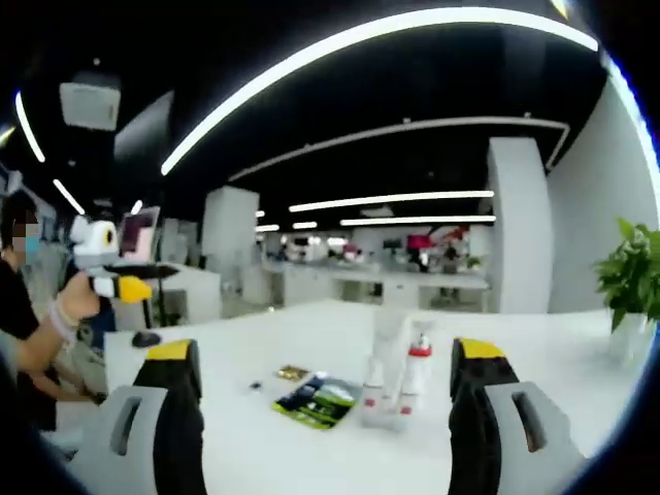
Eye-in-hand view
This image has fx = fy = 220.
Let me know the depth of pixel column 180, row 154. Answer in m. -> 2.67
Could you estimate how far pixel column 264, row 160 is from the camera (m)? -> 3.67
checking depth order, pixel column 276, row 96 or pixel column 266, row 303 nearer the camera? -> pixel column 276, row 96
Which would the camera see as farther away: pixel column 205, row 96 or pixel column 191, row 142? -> pixel column 191, row 142
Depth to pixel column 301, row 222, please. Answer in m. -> 5.05
